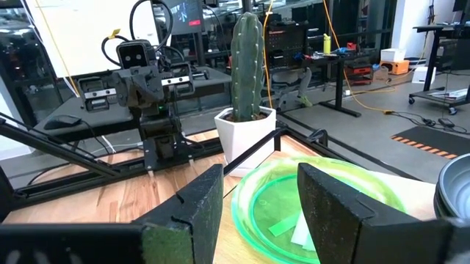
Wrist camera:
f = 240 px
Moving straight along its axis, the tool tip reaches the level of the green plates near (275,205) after 4 inches.
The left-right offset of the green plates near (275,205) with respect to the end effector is 1 inch right.
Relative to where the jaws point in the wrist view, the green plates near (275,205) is 4 inches down.
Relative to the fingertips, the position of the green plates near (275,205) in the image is lower.
